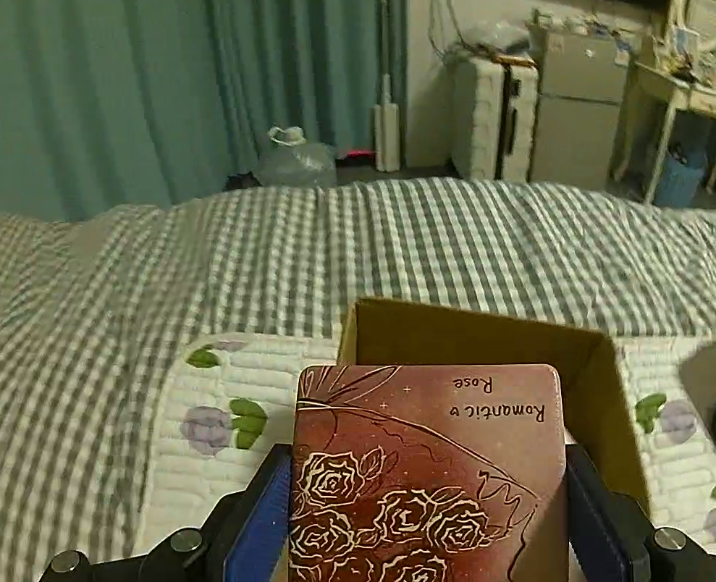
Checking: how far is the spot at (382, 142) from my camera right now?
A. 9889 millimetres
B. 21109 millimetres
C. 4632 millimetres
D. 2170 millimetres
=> D
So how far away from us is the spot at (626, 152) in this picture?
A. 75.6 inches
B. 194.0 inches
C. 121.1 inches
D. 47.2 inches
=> A
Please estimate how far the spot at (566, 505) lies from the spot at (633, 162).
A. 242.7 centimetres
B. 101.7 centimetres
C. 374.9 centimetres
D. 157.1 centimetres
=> A
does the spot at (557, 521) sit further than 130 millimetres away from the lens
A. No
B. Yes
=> A
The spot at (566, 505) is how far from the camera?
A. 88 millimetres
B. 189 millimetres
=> A
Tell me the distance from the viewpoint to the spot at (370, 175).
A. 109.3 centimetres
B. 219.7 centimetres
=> B
